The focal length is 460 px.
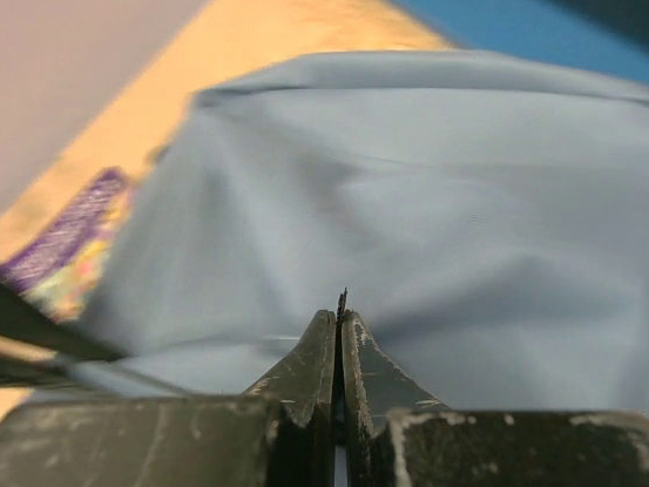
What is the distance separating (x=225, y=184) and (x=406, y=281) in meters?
0.102

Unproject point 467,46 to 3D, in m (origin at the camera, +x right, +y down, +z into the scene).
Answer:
(0.101, -0.138, 0.325)

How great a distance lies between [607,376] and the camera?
152 millimetres

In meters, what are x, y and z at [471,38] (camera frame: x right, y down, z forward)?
(0.103, -0.144, 0.324)

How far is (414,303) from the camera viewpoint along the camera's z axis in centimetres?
16.9

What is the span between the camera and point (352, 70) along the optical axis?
235 mm

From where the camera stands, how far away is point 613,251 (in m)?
0.167

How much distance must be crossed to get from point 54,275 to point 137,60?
23.5 cm

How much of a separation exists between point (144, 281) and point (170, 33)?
346 millimetres

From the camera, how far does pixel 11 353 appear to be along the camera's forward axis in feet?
0.524

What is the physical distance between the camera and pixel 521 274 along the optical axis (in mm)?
165

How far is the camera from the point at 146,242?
24.1 cm

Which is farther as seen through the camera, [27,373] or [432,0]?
[432,0]

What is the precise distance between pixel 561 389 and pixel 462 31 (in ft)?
0.875

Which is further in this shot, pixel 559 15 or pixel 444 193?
pixel 559 15

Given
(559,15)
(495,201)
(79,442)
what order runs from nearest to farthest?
1. (79,442)
2. (495,201)
3. (559,15)

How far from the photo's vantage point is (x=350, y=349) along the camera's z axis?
10.6 cm

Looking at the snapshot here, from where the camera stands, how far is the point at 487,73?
0.207 m

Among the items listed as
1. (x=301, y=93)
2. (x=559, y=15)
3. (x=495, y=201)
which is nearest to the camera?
(x=495, y=201)

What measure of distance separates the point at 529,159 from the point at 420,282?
0.074 meters

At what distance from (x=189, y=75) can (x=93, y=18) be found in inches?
3.91

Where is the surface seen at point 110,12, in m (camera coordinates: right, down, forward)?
(-0.198, -0.214, 0.444)

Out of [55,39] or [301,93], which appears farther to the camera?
[55,39]
